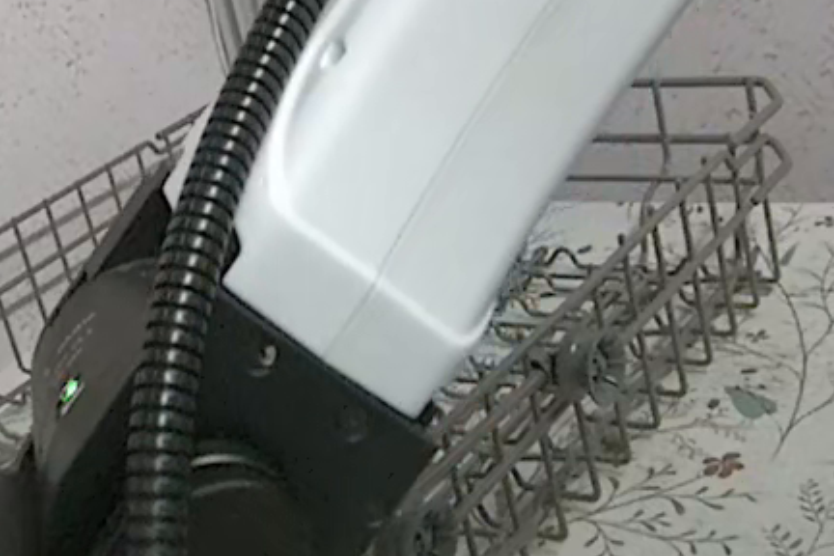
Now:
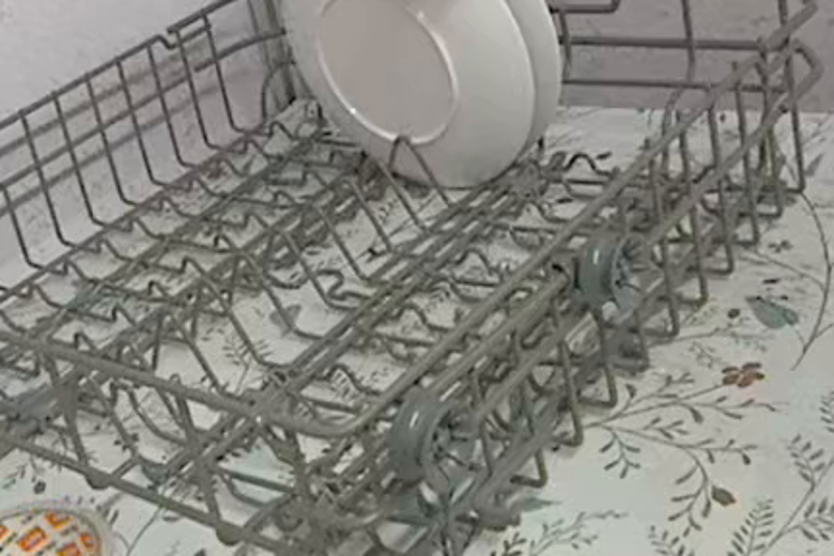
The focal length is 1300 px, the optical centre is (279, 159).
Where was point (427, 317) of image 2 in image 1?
hidden
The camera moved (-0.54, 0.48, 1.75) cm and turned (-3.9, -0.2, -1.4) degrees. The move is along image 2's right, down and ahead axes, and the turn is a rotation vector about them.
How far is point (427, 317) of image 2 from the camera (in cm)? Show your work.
In image 1: hidden, so can't triangulate
Depth by eye ≈ 67.5 cm
